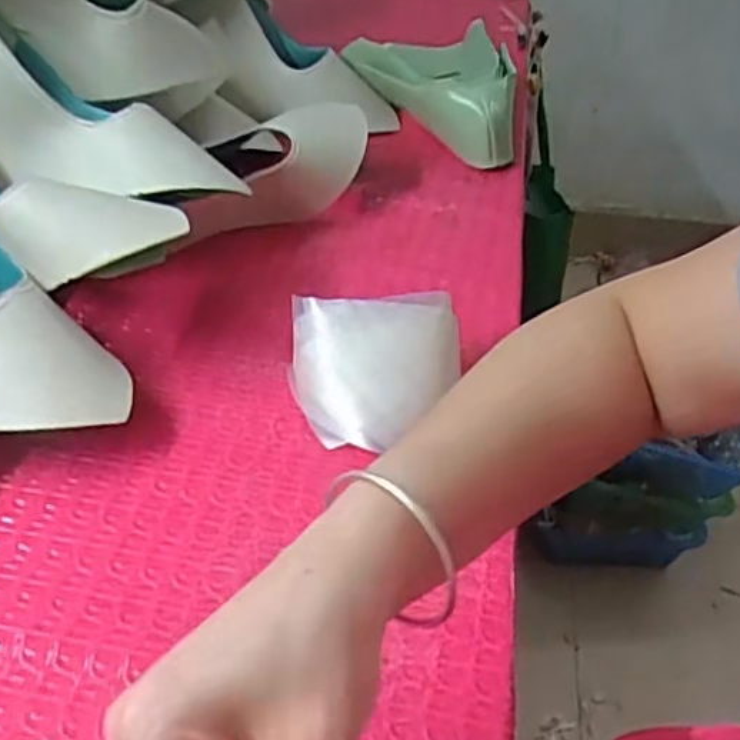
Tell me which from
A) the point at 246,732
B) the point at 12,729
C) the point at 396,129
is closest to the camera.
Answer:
the point at 246,732

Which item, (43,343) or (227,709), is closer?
(227,709)

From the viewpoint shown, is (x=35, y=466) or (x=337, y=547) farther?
(x=35, y=466)

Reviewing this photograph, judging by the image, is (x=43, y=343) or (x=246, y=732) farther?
(x=43, y=343)

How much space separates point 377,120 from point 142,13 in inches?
9.85

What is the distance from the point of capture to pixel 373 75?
805mm

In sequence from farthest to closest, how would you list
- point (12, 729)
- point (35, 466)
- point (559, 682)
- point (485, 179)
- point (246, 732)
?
point (559, 682)
point (485, 179)
point (35, 466)
point (12, 729)
point (246, 732)

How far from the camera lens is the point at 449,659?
1.261ft

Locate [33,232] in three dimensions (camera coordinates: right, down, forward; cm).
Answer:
(-19.7, -8.1, 50.1)

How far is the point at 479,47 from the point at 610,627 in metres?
0.877

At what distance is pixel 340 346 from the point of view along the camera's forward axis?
1.645 ft

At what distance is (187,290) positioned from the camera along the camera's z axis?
1.909 feet

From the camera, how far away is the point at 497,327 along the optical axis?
59.3 cm

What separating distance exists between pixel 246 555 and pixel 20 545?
112 millimetres

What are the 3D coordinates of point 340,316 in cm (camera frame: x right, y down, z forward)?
(-1.7, -3.2, 50.3)

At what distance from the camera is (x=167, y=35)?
666mm

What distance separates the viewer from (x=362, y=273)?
631mm

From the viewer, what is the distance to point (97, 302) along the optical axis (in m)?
0.567

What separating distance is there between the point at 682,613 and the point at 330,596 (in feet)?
4.045

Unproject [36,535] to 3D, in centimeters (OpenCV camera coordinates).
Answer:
(-16.8, 8.3, 43.3)

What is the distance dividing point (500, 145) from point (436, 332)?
0.973 feet

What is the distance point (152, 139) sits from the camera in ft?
1.885

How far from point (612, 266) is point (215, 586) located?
71.59 inches
